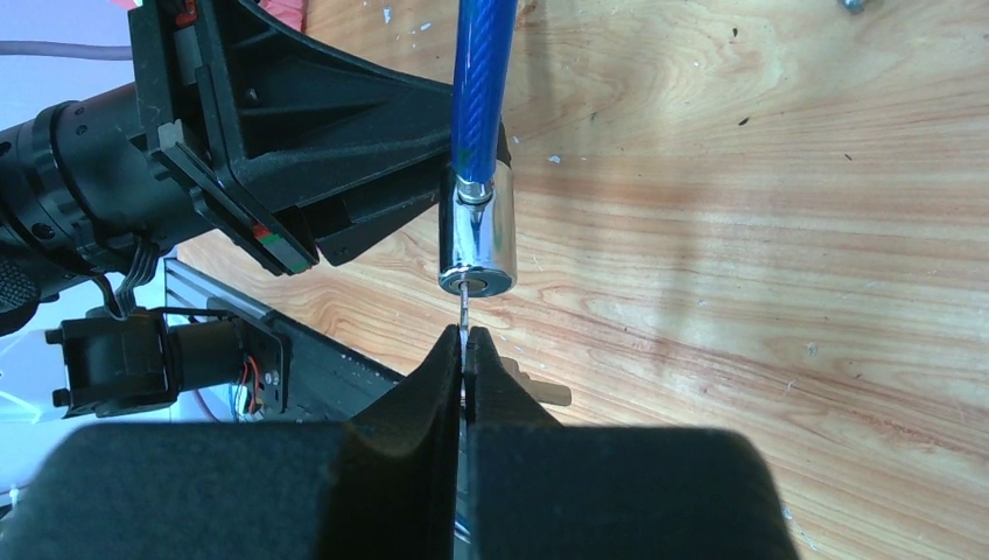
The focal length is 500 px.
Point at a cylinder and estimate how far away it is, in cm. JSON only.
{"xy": [478, 263], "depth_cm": 14.8}
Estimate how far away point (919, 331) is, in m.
0.144
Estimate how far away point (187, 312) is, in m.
0.469
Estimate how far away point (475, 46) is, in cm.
10.8
